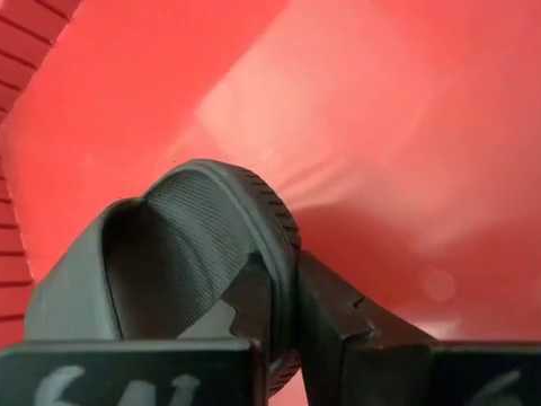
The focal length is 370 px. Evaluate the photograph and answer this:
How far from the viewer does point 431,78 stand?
0.176 meters

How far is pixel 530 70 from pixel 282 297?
0.146 meters

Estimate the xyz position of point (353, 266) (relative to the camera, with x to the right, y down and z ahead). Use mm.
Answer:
(42, 32, 187)

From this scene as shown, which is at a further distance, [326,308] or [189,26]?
[189,26]

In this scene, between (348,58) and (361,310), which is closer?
(361,310)

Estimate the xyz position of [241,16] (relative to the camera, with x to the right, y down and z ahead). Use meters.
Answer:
(-0.019, -0.124, 0.243)

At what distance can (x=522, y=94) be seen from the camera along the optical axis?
15.6cm

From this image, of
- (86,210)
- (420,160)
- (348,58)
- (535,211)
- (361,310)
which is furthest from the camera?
(86,210)

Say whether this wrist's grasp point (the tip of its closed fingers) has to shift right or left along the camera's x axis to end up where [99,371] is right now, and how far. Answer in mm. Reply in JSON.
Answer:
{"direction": "left", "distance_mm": 20}

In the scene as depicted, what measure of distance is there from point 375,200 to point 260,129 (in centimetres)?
8.4

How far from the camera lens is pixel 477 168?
162 mm

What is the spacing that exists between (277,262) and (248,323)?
3.0cm

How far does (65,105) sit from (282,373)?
0.337 meters

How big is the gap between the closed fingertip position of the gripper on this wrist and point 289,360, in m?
0.026

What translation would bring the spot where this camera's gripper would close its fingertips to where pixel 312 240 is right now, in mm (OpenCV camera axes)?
(19, 0, 90)

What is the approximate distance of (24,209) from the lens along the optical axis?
1.120 feet

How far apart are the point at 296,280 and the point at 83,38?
0.347 meters

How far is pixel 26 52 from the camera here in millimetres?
344

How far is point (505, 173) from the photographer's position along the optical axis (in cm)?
15.7

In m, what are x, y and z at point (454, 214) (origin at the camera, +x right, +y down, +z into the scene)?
(0.081, 0.005, 0.165)

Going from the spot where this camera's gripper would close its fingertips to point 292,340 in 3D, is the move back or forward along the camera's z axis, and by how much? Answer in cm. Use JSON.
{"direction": "back", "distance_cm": 1.8}

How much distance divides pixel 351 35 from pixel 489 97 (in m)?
0.078

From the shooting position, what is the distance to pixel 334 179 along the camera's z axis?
0.643 feet

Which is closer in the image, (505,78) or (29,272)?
(505,78)

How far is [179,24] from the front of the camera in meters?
0.273

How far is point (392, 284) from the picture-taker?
176 mm

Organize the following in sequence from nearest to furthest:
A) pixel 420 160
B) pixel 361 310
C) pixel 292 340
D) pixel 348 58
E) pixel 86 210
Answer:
pixel 361 310
pixel 292 340
pixel 420 160
pixel 348 58
pixel 86 210
